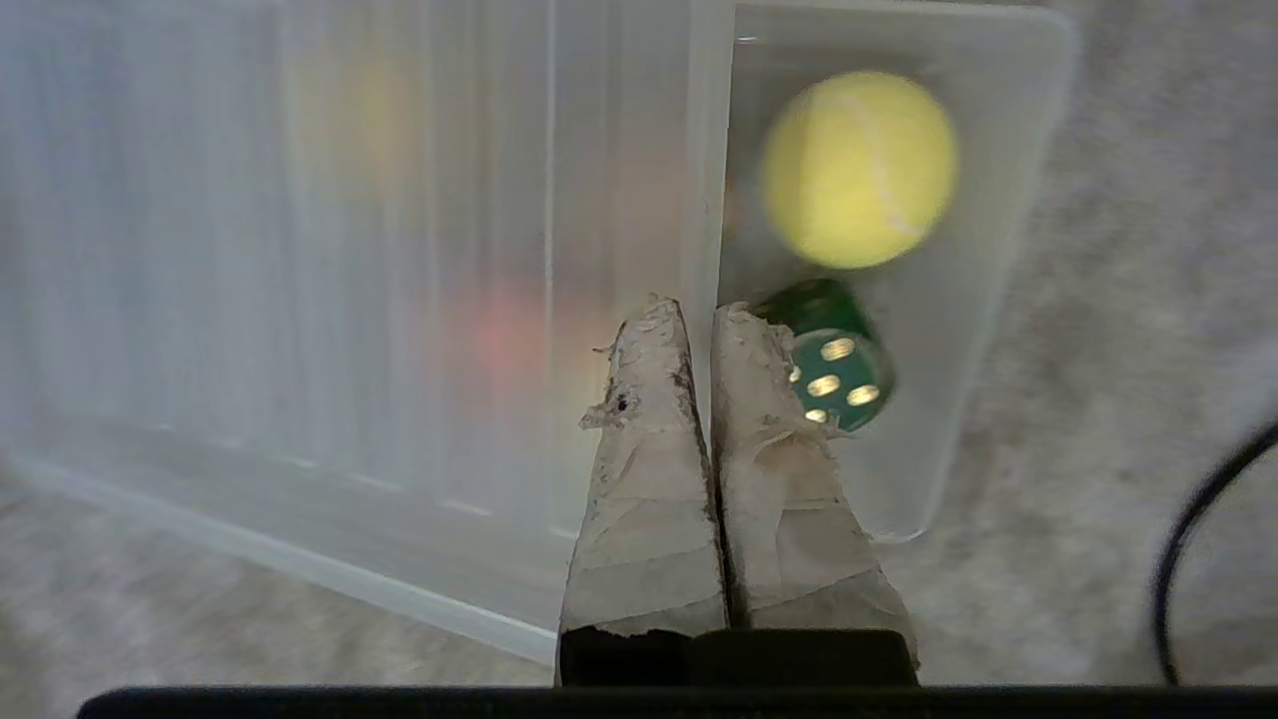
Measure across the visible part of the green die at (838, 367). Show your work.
True span ≈ 6.5 cm
Edge pixels: (798, 281), (865, 425)
Span in the image = sqrt((865 - 798)^2 + (425 - 281)^2) = 159 px
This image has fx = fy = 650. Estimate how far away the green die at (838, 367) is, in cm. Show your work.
Depth = focal length * true span / span in the image = 650 * 6.5 / 159 = 26.6 cm
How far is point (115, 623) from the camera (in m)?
0.418
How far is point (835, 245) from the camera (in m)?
0.231
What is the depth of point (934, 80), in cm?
25.4
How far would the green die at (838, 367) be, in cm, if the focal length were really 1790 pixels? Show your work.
Depth = focal length * true span / span in the image = 1790 * 6.5 / 159 = 73.2 cm
